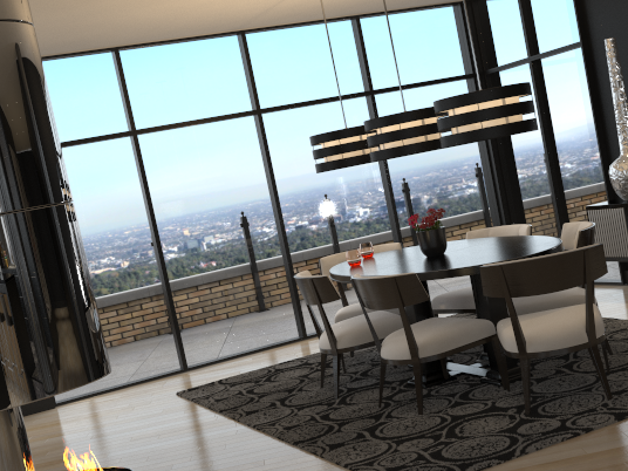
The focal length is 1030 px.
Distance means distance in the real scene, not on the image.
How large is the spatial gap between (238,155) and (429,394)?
11.8 ft

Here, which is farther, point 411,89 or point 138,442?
point 411,89

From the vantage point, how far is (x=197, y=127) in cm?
885

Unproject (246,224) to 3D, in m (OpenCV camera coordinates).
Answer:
(-0.58, -0.09, 9.00)

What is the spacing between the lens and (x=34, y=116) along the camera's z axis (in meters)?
3.37

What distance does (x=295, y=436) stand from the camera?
570cm

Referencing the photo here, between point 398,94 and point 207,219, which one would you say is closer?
point 207,219

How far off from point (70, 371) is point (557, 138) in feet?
21.4

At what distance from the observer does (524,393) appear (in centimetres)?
520

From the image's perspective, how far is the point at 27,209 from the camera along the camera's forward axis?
10.9 feet

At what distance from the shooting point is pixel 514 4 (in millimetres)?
9213

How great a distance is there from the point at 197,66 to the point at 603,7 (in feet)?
11.1

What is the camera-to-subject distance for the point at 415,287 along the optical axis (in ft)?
18.1

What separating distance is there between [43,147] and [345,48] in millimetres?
6250

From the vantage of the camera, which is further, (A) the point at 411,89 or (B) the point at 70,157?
(A) the point at 411,89

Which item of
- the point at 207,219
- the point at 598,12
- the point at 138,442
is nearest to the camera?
the point at 138,442

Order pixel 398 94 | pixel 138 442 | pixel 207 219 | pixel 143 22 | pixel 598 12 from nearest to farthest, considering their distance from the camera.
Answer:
pixel 138 442 → pixel 143 22 → pixel 598 12 → pixel 207 219 → pixel 398 94

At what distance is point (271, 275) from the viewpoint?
9.06 meters

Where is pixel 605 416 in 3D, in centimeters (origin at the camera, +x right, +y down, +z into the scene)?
(139, 87, 487)

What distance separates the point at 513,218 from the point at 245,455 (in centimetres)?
501

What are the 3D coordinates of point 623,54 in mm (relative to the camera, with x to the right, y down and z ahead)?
(2432, -1419, 8061)

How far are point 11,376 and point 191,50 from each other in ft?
19.5

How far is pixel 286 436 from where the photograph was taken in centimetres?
575
